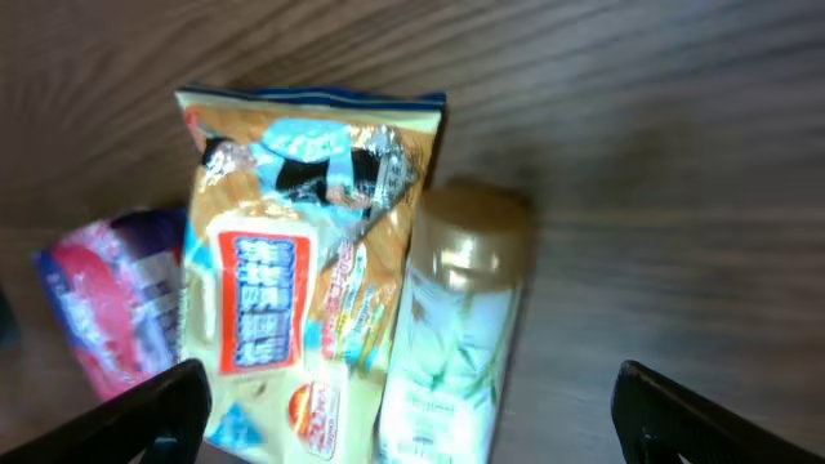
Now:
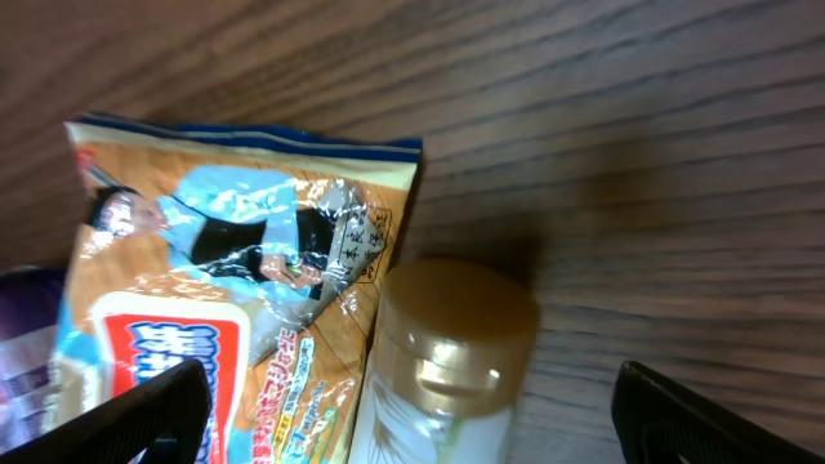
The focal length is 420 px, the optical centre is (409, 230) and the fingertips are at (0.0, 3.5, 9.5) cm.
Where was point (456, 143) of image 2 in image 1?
[473, 95]
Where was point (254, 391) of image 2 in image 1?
[322, 292]
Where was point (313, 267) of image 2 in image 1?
[365, 195]
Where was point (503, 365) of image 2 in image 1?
[501, 251]
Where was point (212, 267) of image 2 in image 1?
[291, 195]
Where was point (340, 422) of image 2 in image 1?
[386, 317]
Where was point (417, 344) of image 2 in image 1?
[441, 237]
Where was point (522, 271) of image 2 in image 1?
[524, 194]
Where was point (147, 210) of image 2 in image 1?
[242, 154]
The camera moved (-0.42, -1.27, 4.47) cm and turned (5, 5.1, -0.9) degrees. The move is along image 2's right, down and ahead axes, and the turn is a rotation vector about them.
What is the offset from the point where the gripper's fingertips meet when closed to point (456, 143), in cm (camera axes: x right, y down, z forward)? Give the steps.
In image 1: (473, 95)
Lens distortion: small
Without the rotation = (473, 95) rotated by (-5, -5.1, 0.9) degrees = (436, 136)
Disparity in x = 436 - 456 = -20 px
Pixels from centre = 436 - 409 = 27 px
Depth = (focal length * move right - pixels from centre * move ahead) / disparity = (420 * (-0.42) - 27 * 4.47) / (-20) = (-176.4 - 120.69) / (-20) = -297.09 / (-20) = 14.9 cm
Right of the camera = (x - centre x) * depth / focal length = (456 - 409) * 14.9 / 420 = 1.7 cm
Down from the camera = (y - centre y) * depth / focal length = (143 - 230) * 14.9 / 420 = -3.1 cm
From the fingertips = (right, down, depth) - fingertips = (1.7, -3.1, 14.9) - (0.0, 3.5, 9.5) = (1.7, -6.6, 5.4) cm
Between the fingers? no
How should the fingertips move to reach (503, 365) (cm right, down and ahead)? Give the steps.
In image 1: (501, 251)
Lens distortion: small
Without the rotation = (501, 251) rotated by (-5, -5.1, 0.9) degrees = (462, 289)
Disparity in y = 289 - 365 = -76 px
Pixels from centre = 289 - 230 = 59 px
Depth = (focal length * move down - pixels from centre * move ahead) / disparity = (420 * (-1.27) - 59 * 4.47) / (-76) = (-533.4 - 263.73) / (-76) = -797.13 / (-76) = 10.5 cm
Right of the camera = (x - centre x) * depth / focal length = (503 - 409) * 10.5 / 420 = 2.4 cm
Down from the camera = (y - centre y) * depth / focal length = (365 - 230) * 10.5 / 420 = 3.4 cm
From the fingertips = (right, down, depth) - fingertips = (2.4, 3.4, 10.5) - (0.0, 3.5, 9.5) = (2.4, -0.1, 1.0) cm
Between the fingers? maybe
